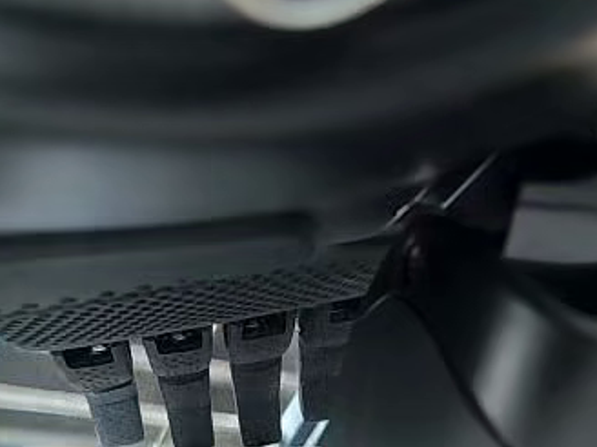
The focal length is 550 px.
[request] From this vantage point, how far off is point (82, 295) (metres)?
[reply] 0.069m
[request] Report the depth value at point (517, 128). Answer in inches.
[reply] 2.2in
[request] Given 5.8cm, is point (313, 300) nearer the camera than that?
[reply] no
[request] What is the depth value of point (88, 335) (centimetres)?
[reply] 8.5cm
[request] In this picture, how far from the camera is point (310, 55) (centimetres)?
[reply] 5.0cm
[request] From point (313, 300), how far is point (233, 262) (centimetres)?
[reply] 2.9cm
